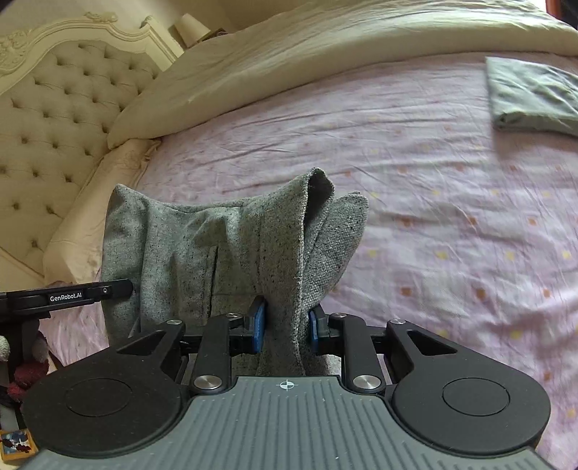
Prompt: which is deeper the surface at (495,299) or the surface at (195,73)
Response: surface at (195,73)

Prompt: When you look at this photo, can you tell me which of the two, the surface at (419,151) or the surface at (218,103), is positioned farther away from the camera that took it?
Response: surface at (218,103)

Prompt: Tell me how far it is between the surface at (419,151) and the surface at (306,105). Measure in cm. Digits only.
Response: 30.5

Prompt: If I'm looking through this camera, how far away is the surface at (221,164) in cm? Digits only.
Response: 56.4

